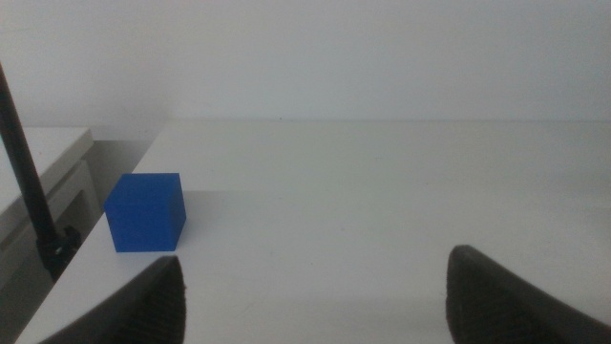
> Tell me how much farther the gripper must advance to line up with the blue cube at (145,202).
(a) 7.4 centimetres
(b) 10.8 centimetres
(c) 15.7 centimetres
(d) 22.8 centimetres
d
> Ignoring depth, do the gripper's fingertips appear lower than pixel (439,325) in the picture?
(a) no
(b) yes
a
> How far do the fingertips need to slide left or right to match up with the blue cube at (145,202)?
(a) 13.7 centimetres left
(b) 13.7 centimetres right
a
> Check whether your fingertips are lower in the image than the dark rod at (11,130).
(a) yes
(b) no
a
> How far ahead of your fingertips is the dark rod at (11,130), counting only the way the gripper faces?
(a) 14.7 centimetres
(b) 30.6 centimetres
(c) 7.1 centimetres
b
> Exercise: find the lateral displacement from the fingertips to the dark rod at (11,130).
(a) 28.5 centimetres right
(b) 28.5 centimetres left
b
